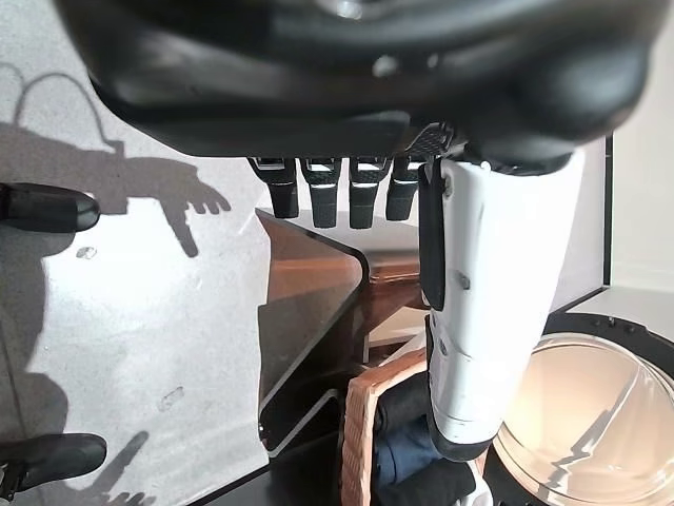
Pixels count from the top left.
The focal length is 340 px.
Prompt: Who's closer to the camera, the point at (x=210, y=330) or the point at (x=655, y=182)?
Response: point at (x=210, y=330)

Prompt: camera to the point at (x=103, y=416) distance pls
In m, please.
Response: 0.515

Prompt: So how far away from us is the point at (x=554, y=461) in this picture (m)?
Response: 0.542

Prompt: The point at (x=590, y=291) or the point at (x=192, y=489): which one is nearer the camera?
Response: point at (x=192, y=489)

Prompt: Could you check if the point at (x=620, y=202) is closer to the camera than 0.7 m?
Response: no

